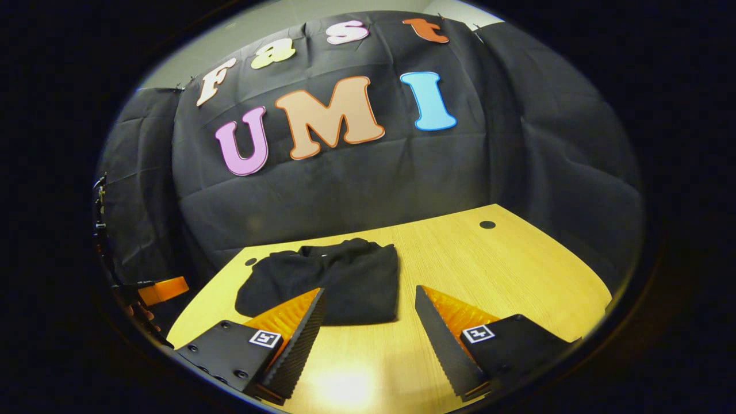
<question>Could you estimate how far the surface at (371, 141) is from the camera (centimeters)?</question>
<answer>59.7 centimeters</answer>
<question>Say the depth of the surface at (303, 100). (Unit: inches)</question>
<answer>20.5 inches</answer>
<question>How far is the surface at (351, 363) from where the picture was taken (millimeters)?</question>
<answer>204 millimeters</answer>
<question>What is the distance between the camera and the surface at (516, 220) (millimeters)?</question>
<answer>463 millimeters</answer>
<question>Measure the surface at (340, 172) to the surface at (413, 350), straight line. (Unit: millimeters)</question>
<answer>620 millimeters</answer>
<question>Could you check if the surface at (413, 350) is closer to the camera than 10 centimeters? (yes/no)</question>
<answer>no</answer>
